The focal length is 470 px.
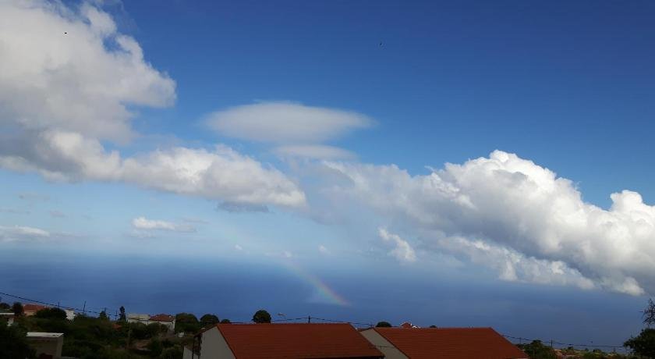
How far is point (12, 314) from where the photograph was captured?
45.4 meters

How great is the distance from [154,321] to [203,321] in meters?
7.41

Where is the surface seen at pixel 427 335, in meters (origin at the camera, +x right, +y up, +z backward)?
(7.06, -11.02, -32.88)

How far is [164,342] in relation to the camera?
48.2m

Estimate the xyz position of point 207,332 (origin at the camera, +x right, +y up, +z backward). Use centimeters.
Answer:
(-780, -992, -3020)

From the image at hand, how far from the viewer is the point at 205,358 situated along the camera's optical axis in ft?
97.1

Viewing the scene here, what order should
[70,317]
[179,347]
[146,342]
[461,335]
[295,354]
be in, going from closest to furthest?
[295,354] < [461,335] < [179,347] < [146,342] < [70,317]

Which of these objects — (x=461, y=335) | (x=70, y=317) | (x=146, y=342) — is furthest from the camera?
(x=70, y=317)

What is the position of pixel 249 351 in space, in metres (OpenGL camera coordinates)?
(-4.49, -9.86, -26.75)

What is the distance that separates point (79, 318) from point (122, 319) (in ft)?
41.1

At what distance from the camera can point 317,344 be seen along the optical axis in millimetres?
29188

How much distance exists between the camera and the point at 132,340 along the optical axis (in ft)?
169

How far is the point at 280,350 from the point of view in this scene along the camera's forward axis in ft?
90.6

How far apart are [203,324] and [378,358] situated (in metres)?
40.3

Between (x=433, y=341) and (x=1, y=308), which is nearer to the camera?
(x=433, y=341)

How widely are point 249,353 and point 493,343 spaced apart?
18.1 m

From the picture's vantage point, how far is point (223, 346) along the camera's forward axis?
27.9 meters

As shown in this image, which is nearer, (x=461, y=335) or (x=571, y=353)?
(x=461, y=335)

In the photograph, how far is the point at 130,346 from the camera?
157 ft

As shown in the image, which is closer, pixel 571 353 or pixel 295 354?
pixel 295 354

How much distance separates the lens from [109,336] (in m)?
51.0

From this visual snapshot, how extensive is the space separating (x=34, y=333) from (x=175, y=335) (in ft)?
64.0

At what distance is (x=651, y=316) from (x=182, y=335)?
4868 centimetres
